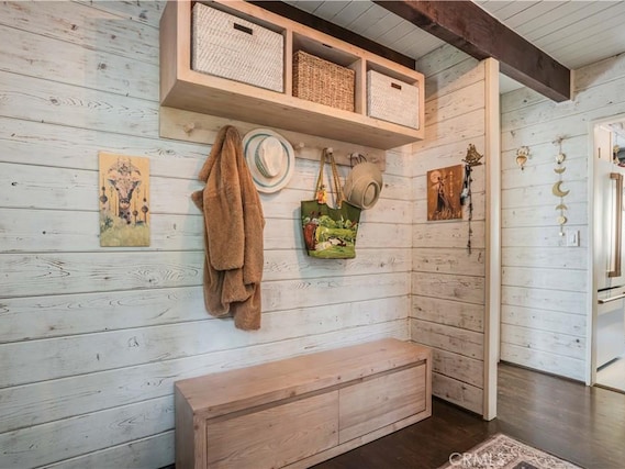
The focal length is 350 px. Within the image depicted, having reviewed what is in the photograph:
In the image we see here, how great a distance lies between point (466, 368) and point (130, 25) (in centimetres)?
264

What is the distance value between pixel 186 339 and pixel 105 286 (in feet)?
1.49

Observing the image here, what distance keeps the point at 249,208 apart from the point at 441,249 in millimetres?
1394

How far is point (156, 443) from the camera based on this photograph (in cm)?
169

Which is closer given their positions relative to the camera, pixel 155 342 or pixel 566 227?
pixel 155 342

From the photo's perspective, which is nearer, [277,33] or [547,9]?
[277,33]

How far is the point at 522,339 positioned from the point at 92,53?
3624 mm

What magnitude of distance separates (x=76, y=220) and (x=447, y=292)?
7.03ft

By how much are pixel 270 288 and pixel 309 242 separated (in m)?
0.34

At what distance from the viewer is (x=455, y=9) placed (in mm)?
1910

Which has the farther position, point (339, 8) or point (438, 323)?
point (438, 323)

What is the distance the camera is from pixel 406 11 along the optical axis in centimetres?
174

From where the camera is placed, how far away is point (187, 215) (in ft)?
5.86

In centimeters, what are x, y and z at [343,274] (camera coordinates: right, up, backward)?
(20, -26, -232)

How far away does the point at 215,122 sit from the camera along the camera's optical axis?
1.85 meters

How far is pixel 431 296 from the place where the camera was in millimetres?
2491

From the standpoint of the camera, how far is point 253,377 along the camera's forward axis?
1.79m

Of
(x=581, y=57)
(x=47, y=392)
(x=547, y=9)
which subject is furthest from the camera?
(x=581, y=57)

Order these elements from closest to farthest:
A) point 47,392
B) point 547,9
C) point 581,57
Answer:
point 47,392 < point 547,9 < point 581,57

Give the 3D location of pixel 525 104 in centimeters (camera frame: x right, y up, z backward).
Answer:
(186, 113, -307)

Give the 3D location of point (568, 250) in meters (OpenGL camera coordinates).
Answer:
(2.03, -0.13, -2.79)

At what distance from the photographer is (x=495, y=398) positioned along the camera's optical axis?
2227mm

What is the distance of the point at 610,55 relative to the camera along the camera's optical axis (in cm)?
253
